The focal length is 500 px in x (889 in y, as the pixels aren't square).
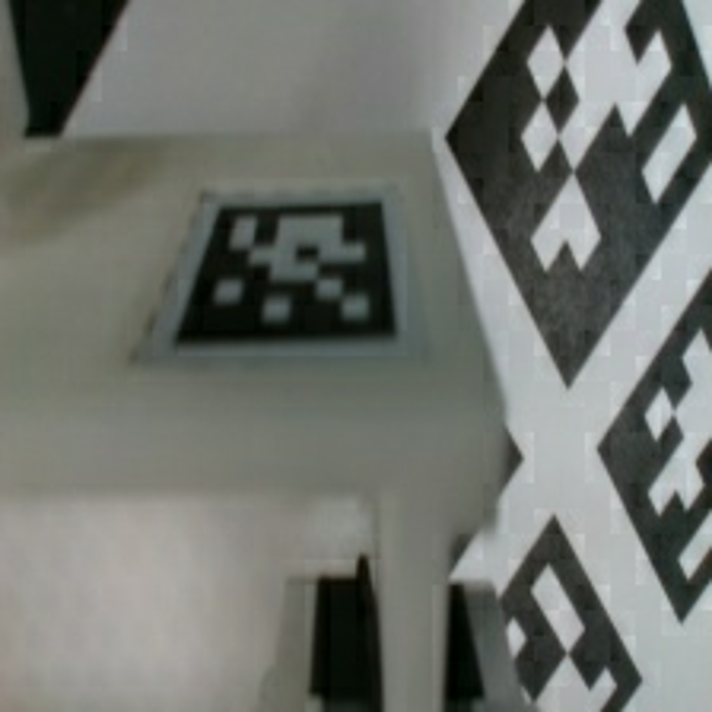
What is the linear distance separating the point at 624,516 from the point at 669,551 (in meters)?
0.02

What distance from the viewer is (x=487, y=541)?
0.13 meters

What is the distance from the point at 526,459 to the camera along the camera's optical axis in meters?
0.12

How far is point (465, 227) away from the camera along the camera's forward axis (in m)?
0.11

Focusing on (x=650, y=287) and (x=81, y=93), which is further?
(x=650, y=287)

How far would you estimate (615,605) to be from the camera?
0.14 meters

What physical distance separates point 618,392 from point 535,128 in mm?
45

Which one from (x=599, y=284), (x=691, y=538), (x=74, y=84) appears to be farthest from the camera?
(x=691, y=538)

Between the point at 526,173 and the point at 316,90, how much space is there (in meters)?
0.05

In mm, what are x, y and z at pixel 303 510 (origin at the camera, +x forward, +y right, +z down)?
(116, -13, 21)

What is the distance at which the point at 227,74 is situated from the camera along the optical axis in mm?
95

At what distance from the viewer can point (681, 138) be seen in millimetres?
113

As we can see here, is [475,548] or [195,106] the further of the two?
[475,548]

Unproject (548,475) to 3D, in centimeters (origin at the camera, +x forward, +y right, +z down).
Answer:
(12.5, 4.6, 1.7)

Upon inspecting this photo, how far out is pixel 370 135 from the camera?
10.1 centimetres

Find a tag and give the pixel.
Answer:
(294, 271)

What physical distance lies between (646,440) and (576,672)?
4.1 cm

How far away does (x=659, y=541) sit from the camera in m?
0.14
